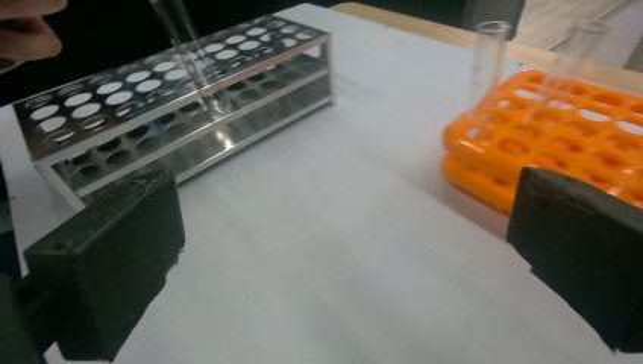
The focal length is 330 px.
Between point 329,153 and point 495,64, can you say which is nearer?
point 495,64

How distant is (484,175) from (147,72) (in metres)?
0.272

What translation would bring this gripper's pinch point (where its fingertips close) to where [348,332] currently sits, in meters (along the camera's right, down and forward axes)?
(0.006, 0.076, 0.068)

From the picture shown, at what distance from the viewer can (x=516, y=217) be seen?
81 mm

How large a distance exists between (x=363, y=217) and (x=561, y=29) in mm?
2559

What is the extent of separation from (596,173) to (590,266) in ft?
0.515

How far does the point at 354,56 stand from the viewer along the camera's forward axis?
16.80 inches

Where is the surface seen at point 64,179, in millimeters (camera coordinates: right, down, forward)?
(-167, -1, 213)

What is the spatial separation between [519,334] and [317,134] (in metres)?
0.218

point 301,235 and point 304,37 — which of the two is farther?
point 304,37

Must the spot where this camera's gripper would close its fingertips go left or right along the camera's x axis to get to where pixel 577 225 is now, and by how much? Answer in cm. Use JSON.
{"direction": "right", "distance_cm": 4.4}

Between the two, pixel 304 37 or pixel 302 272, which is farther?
pixel 304 37

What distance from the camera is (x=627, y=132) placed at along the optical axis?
0.671 feet

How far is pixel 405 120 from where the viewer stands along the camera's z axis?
0.319 meters

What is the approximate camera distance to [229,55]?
281 mm

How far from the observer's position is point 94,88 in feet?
0.846

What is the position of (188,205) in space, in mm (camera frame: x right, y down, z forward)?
(-104, 19, 260)

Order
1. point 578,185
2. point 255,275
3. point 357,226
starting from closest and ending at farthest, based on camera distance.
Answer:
1. point 578,185
2. point 255,275
3. point 357,226

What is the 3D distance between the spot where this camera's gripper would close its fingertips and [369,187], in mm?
149

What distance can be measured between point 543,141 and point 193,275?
9.42 inches

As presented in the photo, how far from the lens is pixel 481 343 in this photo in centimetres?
17.1

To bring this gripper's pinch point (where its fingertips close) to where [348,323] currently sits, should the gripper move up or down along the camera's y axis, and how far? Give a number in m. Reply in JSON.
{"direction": "down", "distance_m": 0.073}

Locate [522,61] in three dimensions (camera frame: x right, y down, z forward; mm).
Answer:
(260, -155, 423)

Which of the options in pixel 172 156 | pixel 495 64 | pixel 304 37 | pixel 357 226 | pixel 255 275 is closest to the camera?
pixel 495 64

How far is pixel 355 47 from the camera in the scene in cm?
44.7

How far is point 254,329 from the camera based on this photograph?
186mm

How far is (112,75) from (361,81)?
24.6cm
